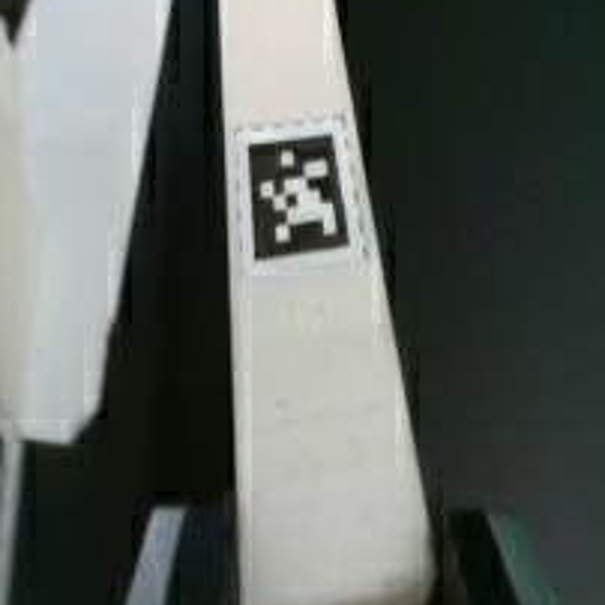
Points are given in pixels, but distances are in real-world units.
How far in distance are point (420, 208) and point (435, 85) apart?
37mm

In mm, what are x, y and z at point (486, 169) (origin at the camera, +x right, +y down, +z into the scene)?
(61, -25, 157)

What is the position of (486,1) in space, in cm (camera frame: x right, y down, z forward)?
(7.5, -6.9, 19.1)

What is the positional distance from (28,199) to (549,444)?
0.467 ft

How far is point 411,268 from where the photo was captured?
0.141 m

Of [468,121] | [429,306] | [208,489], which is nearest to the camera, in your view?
[208,489]

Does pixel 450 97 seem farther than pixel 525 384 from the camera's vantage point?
Yes

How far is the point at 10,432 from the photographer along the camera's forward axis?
0.365ft

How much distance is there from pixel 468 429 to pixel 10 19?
6.84 inches

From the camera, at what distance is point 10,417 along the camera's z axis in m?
0.112

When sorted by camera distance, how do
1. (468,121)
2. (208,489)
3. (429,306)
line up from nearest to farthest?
(208,489), (429,306), (468,121)

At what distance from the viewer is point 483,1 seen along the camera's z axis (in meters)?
0.191

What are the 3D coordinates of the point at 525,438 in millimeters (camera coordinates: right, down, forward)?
(58, 20, 123)

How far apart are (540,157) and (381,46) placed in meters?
0.060

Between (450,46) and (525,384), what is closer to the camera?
(525,384)

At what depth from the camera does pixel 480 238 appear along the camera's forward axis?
5.76 inches

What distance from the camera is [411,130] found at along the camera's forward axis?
0.162 metres

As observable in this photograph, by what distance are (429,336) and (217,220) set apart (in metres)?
0.066

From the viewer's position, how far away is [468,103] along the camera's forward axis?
0.168m

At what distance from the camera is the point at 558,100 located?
17.1cm

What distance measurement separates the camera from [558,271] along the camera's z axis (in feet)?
0.469

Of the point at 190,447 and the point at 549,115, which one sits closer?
the point at 190,447
